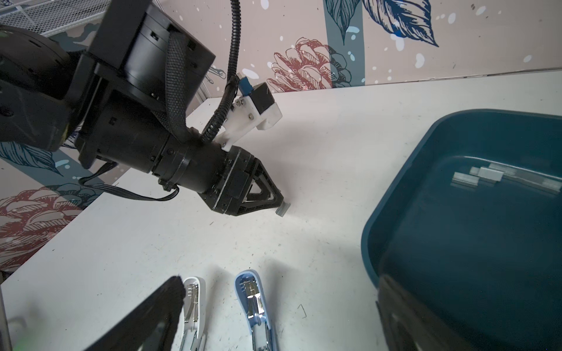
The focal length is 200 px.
Question: State the lateral offset of the loose single staple near [301, 310] with respect to the gripper tips. (in centimetres)
Answer: Right 2.5 centimeters.

Question: How far are the pincers' tips from the dark teal tray near [395, 213], in centimetres?
Answer: 18.3 centimeters.

Question: Up-down offset from the TCP line to the loose single staple near [301, 310], per the wrist camera, in centimetres?
Answer: Down 13.7 centimeters.

Question: what's the forward distance to the loose single staple near [301, 310] from the fingertips along the gripper's pointing direction
(in centimetres)
Answer: 6.8 centimeters.

